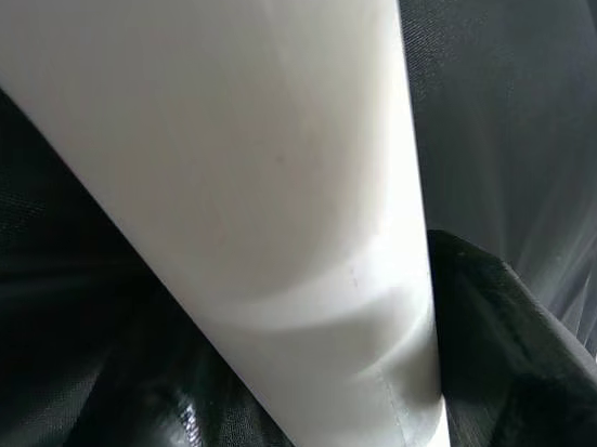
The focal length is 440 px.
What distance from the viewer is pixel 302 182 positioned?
2.03 inches

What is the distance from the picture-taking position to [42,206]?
7.0 cm

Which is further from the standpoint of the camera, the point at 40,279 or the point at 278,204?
the point at 40,279

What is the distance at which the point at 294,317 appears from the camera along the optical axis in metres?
0.057

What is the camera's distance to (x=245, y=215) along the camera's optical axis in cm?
5.2

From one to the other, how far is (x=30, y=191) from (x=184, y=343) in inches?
1.40

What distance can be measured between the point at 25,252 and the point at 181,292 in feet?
0.109

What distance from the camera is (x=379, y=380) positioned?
2.58 inches

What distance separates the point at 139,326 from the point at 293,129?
0.038 metres

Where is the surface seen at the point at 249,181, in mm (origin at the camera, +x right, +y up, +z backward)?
(-6, 5, -51)

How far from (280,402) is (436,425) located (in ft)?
0.101

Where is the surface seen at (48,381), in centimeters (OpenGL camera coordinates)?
(-4.6, -2.9, -7.9)

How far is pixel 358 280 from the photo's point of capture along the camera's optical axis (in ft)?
0.186

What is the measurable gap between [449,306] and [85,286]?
0.063 m

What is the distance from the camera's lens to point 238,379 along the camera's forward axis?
7.3cm

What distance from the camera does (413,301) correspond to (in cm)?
6.3

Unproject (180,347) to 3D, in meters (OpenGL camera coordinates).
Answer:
(-0.016, -0.017, -0.060)

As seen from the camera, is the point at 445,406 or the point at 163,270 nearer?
the point at 163,270

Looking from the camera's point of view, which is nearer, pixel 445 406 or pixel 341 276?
pixel 341 276

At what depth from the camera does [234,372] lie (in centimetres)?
6.9
